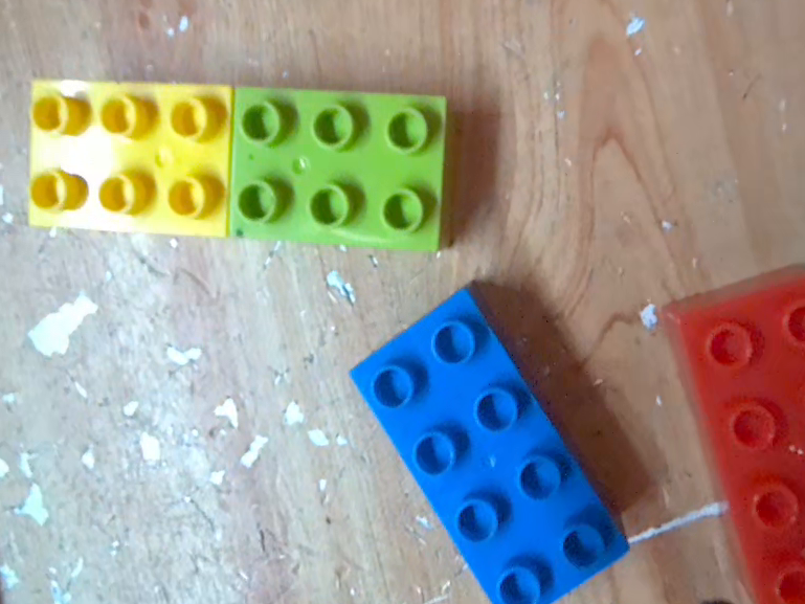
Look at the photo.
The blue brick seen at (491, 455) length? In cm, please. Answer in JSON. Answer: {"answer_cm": 6}
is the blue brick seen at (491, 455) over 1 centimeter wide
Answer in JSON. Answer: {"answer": true}
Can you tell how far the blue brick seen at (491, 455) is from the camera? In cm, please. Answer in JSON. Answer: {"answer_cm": 16}
